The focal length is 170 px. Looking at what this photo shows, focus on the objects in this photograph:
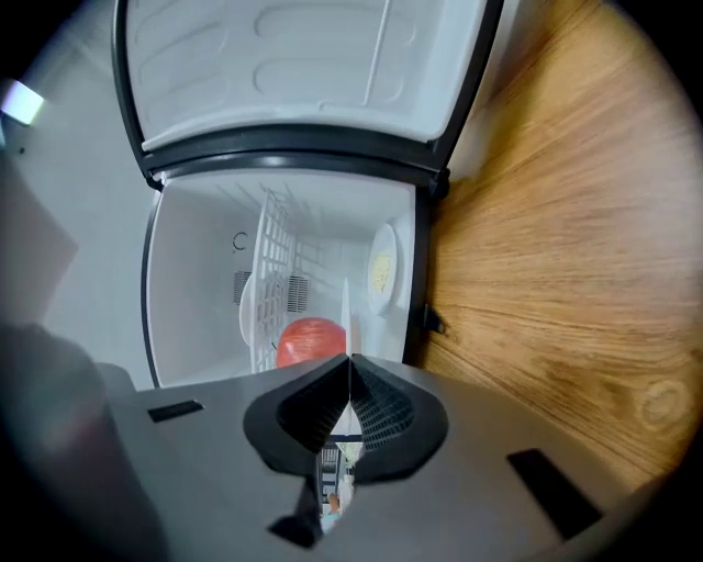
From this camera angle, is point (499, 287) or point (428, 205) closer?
point (499, 287)

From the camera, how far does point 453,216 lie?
0.199 metres

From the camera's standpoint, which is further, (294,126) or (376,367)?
(294,126)

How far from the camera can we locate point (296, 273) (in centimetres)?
40.3

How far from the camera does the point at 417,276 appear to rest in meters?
0.214

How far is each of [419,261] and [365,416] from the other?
0.614ft

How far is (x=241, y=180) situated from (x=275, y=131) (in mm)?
108

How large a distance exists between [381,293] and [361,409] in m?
0.191

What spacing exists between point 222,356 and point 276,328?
7.32 inches

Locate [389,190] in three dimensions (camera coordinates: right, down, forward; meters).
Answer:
(0.055, -0.124, 0.220)

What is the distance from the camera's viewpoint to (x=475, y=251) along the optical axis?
15.8cm

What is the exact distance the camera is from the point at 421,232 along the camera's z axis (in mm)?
216

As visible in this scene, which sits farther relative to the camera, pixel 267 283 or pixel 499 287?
pixel 267 283

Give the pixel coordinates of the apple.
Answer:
[311, 338]

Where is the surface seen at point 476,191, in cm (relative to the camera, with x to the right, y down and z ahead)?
(14.4, -9.8, 15.3)

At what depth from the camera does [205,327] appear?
313 millimetres

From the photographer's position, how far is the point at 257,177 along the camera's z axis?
199 mm

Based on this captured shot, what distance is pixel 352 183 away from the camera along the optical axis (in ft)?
0.704
